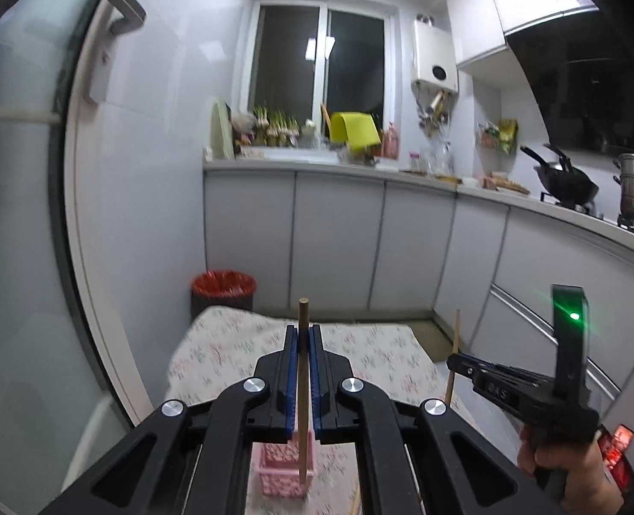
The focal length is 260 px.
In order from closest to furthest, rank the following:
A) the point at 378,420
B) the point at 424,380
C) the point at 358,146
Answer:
the point at 378,420 → the point at 424,380 → the point at 358,146

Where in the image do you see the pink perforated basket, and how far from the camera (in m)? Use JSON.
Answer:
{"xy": [284, 478], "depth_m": 0.243}

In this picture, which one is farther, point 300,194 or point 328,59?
point 328,59

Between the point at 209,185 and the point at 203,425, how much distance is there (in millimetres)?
1141

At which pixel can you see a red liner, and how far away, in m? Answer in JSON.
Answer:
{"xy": [223, 286], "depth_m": 1.074}

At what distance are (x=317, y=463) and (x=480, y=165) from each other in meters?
1.746

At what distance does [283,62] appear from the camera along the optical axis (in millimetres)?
1489

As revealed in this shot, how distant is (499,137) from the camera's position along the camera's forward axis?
1235mm

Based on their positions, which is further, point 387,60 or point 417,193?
point 387,60

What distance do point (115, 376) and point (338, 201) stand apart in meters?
1.041

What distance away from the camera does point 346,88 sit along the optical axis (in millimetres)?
1602

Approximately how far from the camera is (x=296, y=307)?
4.186ft

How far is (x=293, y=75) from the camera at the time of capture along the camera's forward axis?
1.525 meters

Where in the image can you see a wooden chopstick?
(304, 315)

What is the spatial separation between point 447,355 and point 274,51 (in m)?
2.199

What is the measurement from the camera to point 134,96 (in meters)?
0.417

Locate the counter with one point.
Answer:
(536, 206)

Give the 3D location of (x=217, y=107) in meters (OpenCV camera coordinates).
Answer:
(-0.449, -0.699, 1.010)

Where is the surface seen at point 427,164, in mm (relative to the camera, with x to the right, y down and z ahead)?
(675, -571, 1432)

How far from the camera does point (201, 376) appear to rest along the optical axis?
47.5cm

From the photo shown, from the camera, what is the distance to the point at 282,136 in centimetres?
156.0
